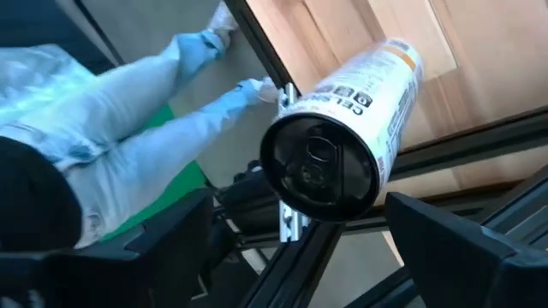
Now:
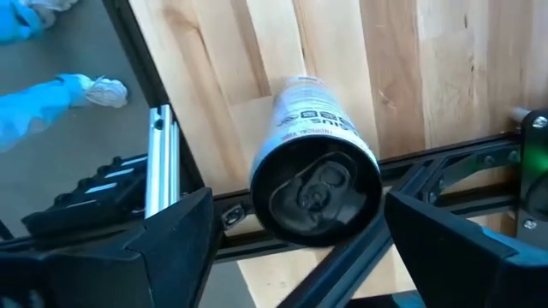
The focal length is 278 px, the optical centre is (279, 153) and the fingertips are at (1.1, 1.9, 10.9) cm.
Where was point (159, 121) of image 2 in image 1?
[286, 100]
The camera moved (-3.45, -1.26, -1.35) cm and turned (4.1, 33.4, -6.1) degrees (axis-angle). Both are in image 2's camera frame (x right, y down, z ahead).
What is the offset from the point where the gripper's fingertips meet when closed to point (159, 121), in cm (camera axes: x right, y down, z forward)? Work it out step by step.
Match in image 1: (286, 100)
Lens distortion: small
Corrected for the turn = (286, 100) rotated by (-4.1, -33.4, 6.1) degrees = (113, 105)
Parallax in x = 113 − 159 = -46 px
Pixels from centre = 113 − 279 = -166 px
Depth = (focal length × move right − pixels from centre × move ahead) ÷ parallax = (278 × (-3.45) − (-166) × (-1.35)) ÷ (-46) = (-959.1 − 224.1) ÷ (-46) = -1183.2 ÷ (-46) = 25.7 cm
Right of the camera = (x − centre x) × depth ÷ focal length = (159 − 279) × 25.7 ÷ 278 = -11.1 cm
Down from the camera = (y − centre y) × depth ÷ focal length = (121 − 153) × 25.7 ÷ 278 = -3.0 cm
Offset = (right, down, depth) − fingertips = (-11.1, -3.0, 25.7) − (1.1, 1.9, 10.9) = (-12.2, -4.9, 14.8) cm
Is that point where the fingertips would close? no
